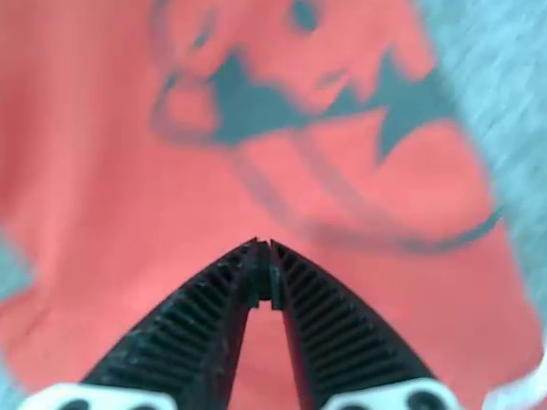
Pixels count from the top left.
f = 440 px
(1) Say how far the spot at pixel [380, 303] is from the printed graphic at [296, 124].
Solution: It's about 8.0 cm.
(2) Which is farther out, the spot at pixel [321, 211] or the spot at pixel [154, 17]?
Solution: The spot at pixel [321, 211] sits farther back.
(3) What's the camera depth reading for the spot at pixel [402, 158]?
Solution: That's 15.0 cm.
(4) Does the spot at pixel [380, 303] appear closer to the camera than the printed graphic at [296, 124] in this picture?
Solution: no
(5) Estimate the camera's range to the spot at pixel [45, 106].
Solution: It's 14.6 cm away.
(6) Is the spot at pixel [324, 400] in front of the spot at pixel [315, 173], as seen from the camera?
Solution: yes
